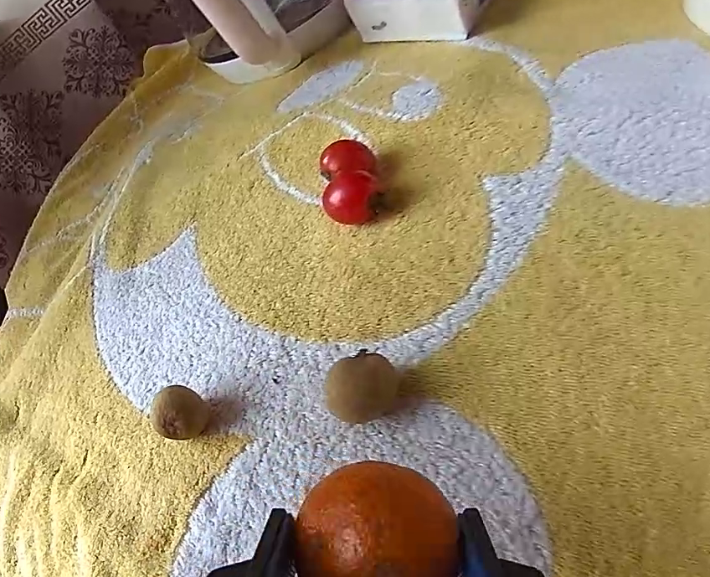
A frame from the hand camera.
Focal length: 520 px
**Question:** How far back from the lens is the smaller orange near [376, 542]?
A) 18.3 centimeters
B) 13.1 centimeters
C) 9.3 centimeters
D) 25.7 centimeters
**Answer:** C

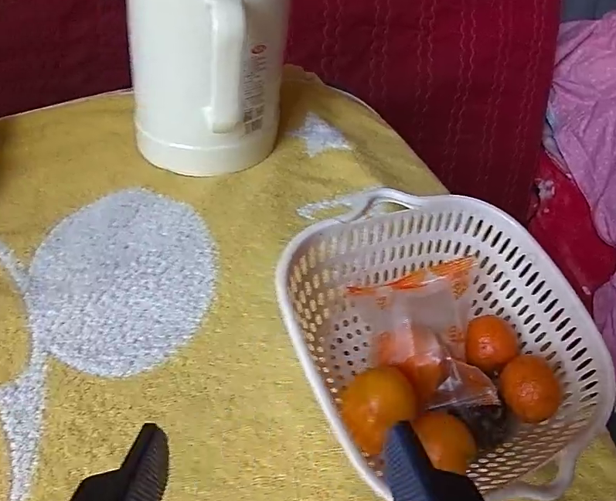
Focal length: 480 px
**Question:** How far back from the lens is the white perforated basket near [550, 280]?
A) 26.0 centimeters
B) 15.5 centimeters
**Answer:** A

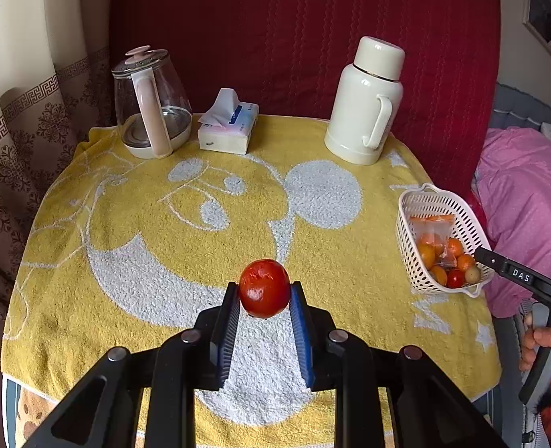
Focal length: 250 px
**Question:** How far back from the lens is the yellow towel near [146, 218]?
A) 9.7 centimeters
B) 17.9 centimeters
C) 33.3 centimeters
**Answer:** C

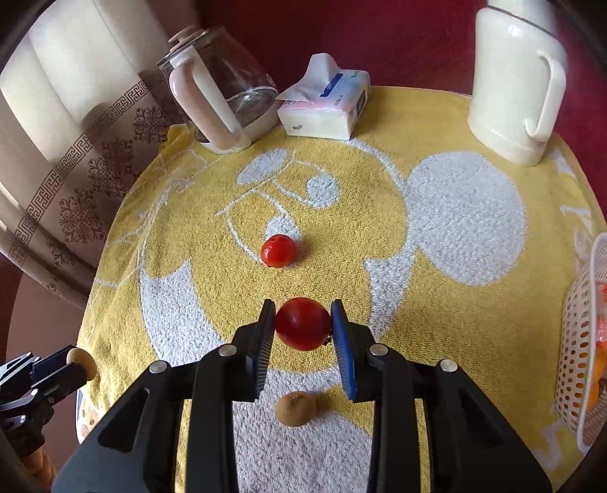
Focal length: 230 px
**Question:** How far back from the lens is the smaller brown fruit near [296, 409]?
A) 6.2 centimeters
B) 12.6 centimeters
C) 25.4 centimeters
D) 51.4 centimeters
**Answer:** B

